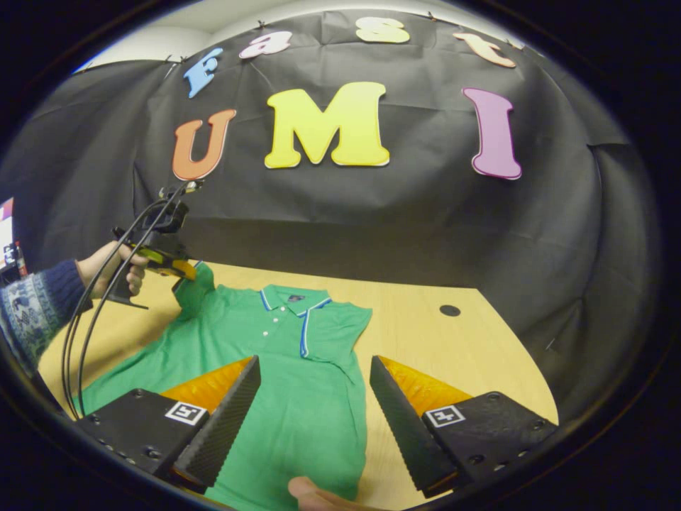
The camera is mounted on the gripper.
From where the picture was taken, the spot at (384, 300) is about 0.540 metres away.
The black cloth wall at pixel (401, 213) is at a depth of 0.554 metres.
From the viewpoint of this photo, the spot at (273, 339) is 0.371 metres away.
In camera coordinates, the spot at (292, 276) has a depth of 0.648 metres.
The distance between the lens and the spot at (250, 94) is 0.523 metres.
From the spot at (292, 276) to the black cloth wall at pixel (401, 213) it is 0.361 metres.
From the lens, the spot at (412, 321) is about 0.452 metres away.
